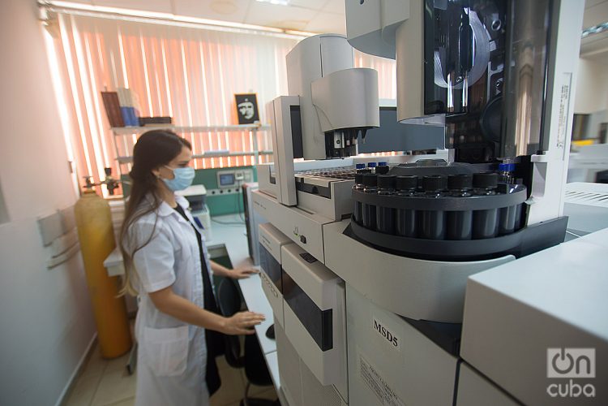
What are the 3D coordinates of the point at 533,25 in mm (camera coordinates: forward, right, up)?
(333, 292, 225)

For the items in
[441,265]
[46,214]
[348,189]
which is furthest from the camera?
[46,214]

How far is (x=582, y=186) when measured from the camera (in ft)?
2.79

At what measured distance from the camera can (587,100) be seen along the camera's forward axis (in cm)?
417

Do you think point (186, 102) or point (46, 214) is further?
point (186, 102)

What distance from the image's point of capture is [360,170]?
564 mm

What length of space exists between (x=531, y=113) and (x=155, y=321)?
140 cm

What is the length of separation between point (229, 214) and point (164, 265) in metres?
1.83

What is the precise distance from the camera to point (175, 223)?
3.83 ft

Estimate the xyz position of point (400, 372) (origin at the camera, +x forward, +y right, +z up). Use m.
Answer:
(0.35, 0.13, -0.23)

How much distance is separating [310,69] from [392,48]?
21 centimetres

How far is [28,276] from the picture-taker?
1388mm

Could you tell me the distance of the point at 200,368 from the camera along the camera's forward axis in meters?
1.24

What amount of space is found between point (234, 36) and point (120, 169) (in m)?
1.74

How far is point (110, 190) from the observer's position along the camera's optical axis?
2031 mm

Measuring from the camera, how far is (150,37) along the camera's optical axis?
2479mm

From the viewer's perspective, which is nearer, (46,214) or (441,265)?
(441,265)

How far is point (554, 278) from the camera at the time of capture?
0.80ft

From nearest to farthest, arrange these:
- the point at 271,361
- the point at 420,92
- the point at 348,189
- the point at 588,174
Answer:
the point at 420,92, the point at 348,189, the point at 271,361, the point at 588,174

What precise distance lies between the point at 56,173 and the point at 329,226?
2.26 meters

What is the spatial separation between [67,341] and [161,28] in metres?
2.68

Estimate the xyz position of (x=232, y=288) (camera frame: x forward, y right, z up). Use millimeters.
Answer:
(1295, -354, -422)
